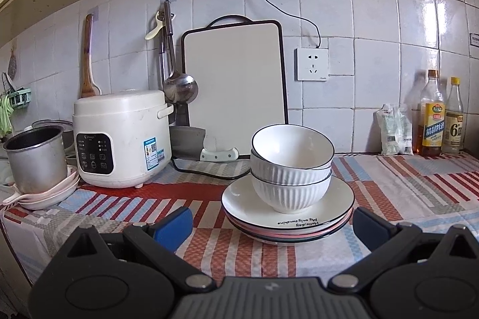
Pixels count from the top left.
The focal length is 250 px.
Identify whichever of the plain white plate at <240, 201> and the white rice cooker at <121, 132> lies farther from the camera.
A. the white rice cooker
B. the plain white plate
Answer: A.
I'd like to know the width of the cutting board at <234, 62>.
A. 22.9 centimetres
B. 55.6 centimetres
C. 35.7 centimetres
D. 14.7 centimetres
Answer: A.
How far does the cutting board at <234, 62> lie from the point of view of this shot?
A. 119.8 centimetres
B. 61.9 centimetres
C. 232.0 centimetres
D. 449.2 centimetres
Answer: B.
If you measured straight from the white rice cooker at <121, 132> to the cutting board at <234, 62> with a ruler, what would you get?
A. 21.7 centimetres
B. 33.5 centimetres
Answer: B.
